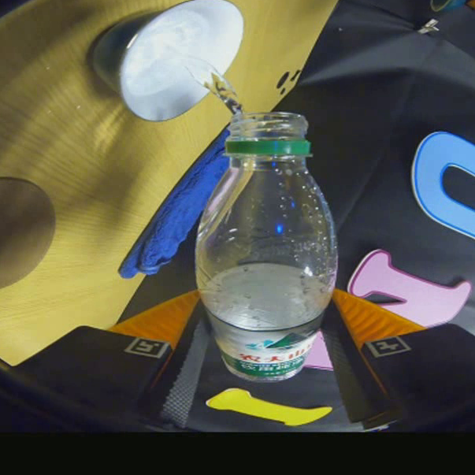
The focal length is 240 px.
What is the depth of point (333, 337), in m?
0.097
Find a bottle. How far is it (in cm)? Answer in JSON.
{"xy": [265, 251], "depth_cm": 9.2}
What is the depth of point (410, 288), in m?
0.389
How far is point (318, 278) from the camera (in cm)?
9.8
